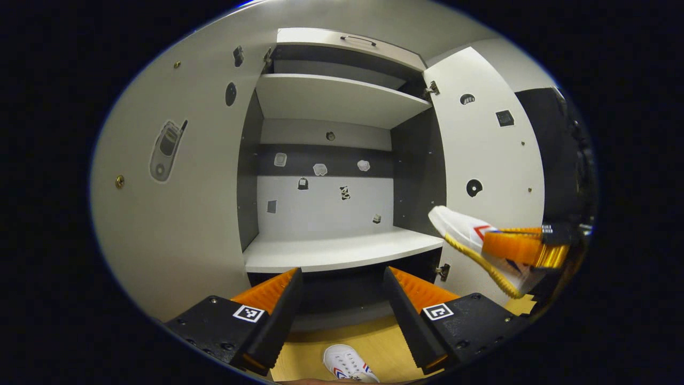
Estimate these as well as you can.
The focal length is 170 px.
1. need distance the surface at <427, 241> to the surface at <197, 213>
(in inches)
Around 19.0 inches, point to point.
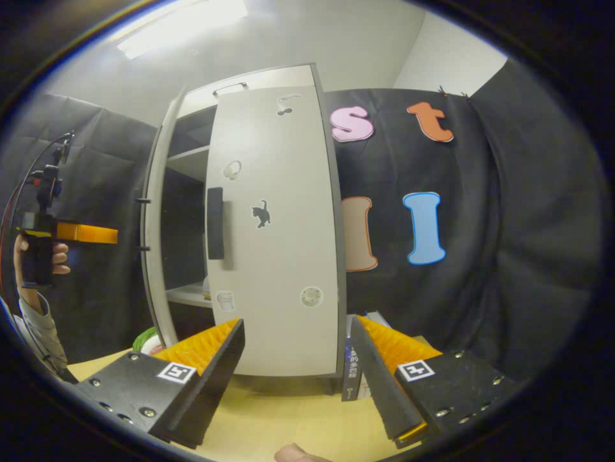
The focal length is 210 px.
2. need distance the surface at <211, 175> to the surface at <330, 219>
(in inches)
Around 10.2 inches, point to point.
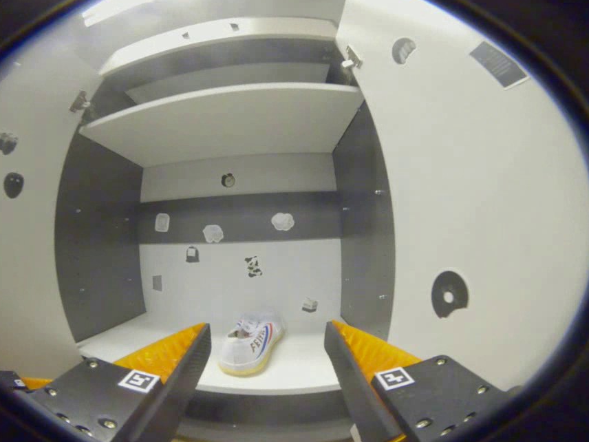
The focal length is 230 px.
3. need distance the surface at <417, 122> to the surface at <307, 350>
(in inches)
Around 15.4 inches, point to point.
